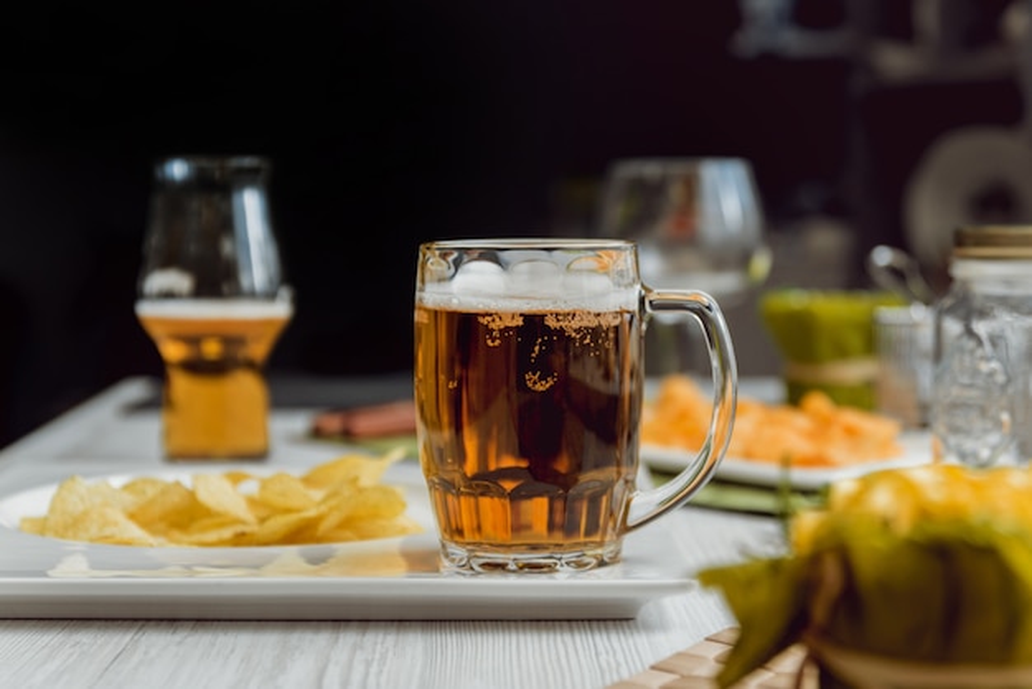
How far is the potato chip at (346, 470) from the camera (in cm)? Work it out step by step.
Opposite edges: (307, 471), (401, 458)
Real size across the line of sight ≈ 4.1 cm
Apparent size = sqrt((401 - 307)^2 + (471 - 458)^2) = 95 px
Focal length ≈ 2140 px
Depth = focal length * real size / apparent size = 2140 * 4.1 / 95 = 92.4 cm
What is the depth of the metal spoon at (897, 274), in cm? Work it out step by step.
Opposite edges: (867, 265), (934, 295)
Real size across the line of sight ≈ 4.6 cm
Apparent size = sqrt((934 - 867)^2 + (295 - 265)^2) = 73 px
Depth = focal length * real size / apparent size = 2140 * 4.6 / 73 = 134.8 cm
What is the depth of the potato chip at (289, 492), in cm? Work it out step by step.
Opposite edges: (260, 482), (316, 504)
Real size across the line of sight ≈ 2.4 cm
Apparent size = sqrt((316 - 260)^2 + (504 - 482)^2) = 60 px
Depth = focal length * real size / apparent size = 2140 * 2.4 / 60 = 85.6 cm
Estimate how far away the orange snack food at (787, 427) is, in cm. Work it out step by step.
Opposite edges: (644, 410), (898, 438)
Real size across the line of sight ≈ 13.8 cm
Apparent size = sqrt((898 - 644)^2 + (438 - 410)^2) = 256 px
Depth = focal length * real size / apparent size = 2140 * 13.8 / 256 = 115.4 cm
